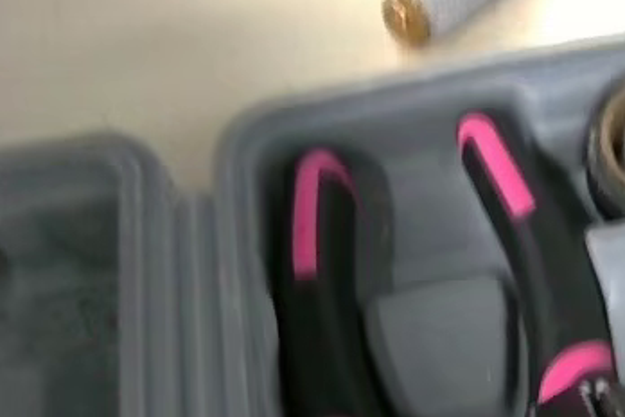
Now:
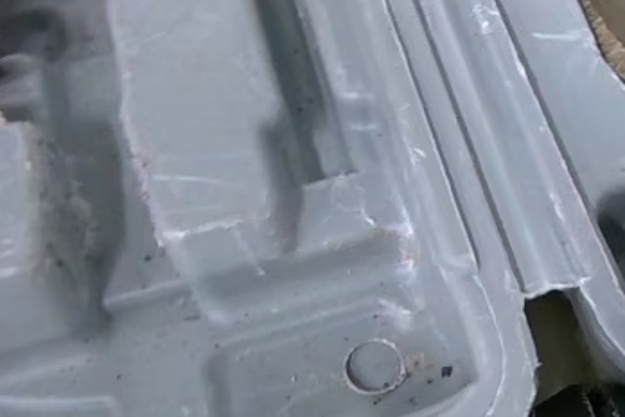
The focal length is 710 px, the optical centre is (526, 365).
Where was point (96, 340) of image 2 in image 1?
out of view
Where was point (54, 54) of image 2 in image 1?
out of view
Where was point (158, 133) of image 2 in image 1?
out of view
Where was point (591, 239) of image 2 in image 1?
out of view
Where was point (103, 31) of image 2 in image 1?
out of view
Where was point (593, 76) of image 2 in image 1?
out of view
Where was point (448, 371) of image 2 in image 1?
out of view
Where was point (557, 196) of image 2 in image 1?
out of view
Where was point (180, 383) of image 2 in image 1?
out of view
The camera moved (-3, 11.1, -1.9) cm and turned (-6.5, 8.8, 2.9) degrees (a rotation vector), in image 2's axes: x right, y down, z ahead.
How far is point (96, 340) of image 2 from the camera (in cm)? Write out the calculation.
Match in image 1: out of view, so can't triangulate
Depth ≈ 9.3 cm
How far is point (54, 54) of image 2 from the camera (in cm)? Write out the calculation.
Match in image 1: out of view, so can't triangulate
Depth ≈ 10.9 cm
